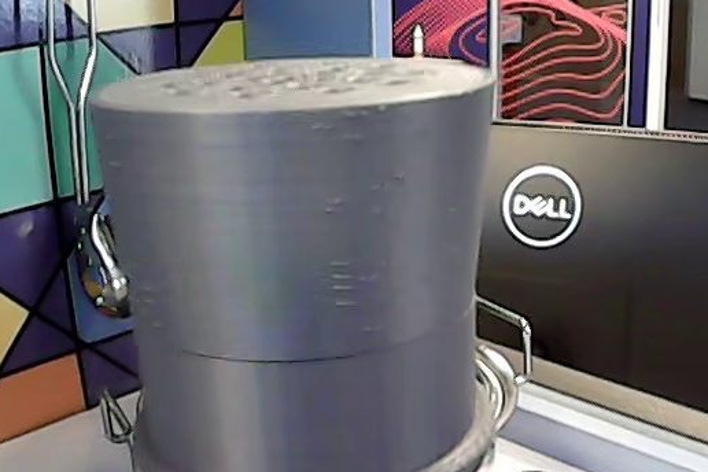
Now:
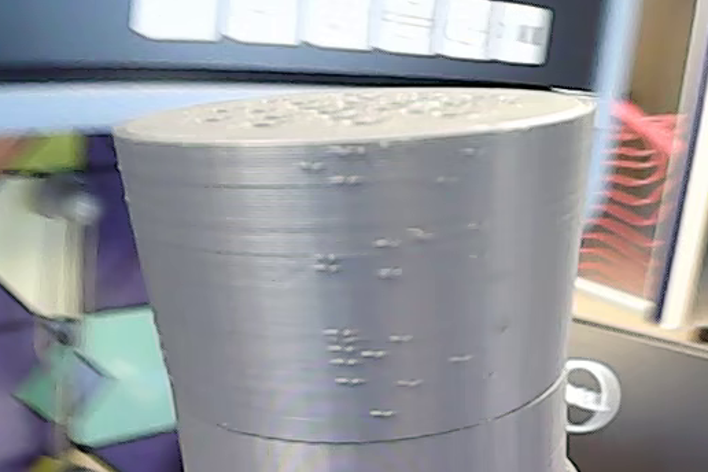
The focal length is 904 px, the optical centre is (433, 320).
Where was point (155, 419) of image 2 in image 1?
out of view
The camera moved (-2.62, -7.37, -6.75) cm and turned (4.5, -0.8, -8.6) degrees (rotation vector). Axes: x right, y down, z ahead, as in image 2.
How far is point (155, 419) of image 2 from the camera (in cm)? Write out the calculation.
In image 1: out of view, so can't triangulate
Depth by eye ≈ 33.7 cm
